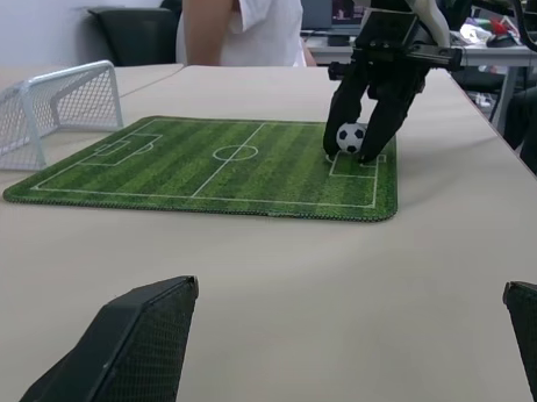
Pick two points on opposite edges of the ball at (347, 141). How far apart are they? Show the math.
Actual span ~ 2.1 cm
Endpoints: (344, 152), (354, 124)
Apparent span = sqrt((354 - 344)**2 + (152 - 124)**2) = 30 px
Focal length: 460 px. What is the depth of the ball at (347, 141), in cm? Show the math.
Depth = focal length * actual span / apparent span = 460 * 2.1 / 30 = 32.2 cm
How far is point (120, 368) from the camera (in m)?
0.064
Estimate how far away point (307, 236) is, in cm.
23.5
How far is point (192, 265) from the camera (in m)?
0.210
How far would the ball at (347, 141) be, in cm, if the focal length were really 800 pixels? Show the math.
Depth = focal length * actual span / apparent span = 800 * 2.1 / 30 = 56.0 cm
